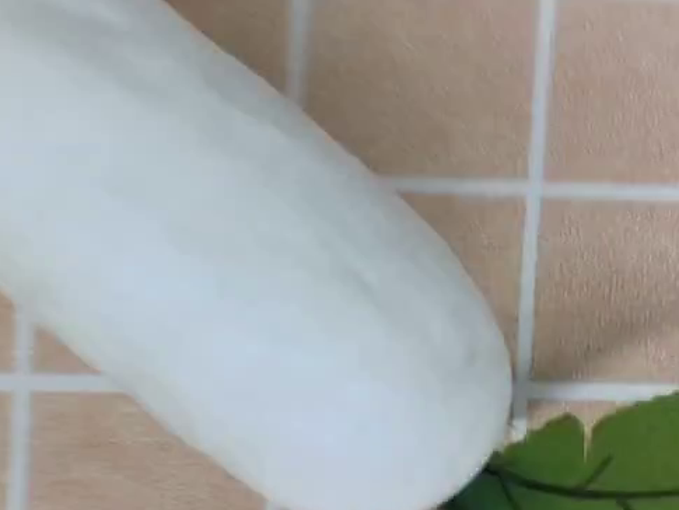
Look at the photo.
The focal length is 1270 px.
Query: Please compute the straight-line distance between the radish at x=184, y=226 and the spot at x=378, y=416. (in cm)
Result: I get 4 cm.
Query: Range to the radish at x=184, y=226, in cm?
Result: The camera is 19 cm from the radish at x=184, y=226.
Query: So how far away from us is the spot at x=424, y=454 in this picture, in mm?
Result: 199 mm, roughly.
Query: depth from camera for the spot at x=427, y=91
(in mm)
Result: Approximately 244 mm.
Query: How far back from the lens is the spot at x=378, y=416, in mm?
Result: Around 194 mm.
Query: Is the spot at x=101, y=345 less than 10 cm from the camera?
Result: no
